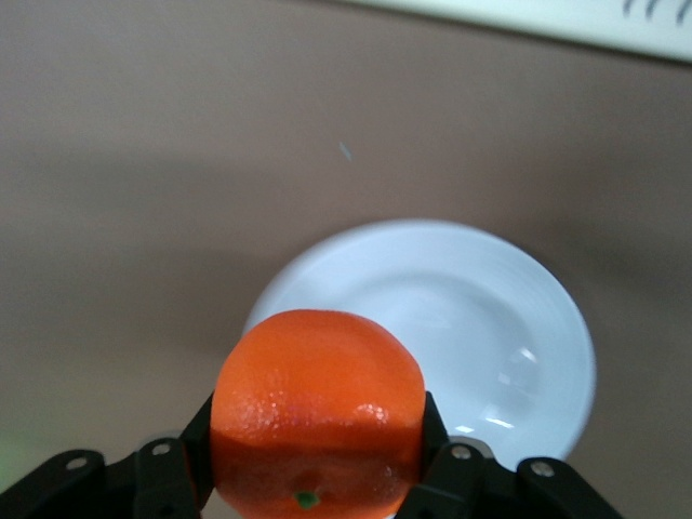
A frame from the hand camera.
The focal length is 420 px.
<question>The plate at column 509, row 323 is how far from the camera? Reply in plain English.</question>
<answer>It's roughly 26.5 cm from the lens.</answer>
<question>distance camera the spot at column 55, row 412
Reply in plain English.</question>
<answer>I'd say 32.1 cm.</answer>
<question>Going by depth from the camera, is the spot at column 572, row 401 the nearer one relative to the spot at column 288, row 341? Yes or no?</question>
<answer>No.</answer>
<question>For this image, determine the depth of the spot at column 549, row 223. Reply in plain English.</question>
<answer>Estimated at 25.8 cm.</answer>
<question>By how much does the camera's distance to the spot at column 651, row 367 exceed its distance to the spot at column 520, row 28? Reply in plain English.</question>
<answer>Estimated 5.5 cm.</answer>
